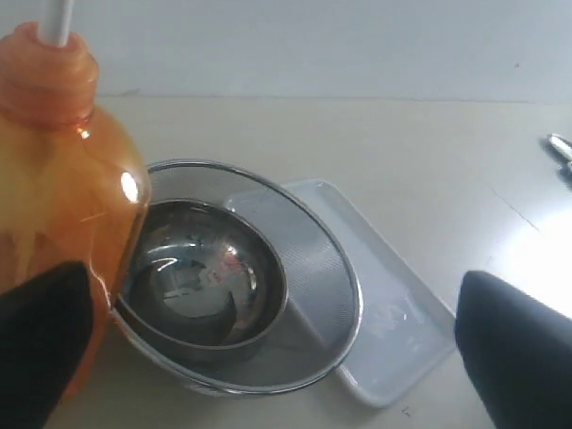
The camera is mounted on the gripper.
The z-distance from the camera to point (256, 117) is 69.8 centimetres.
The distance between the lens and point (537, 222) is 83.7 centimetres.
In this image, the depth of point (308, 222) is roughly 45.7 centimetres.
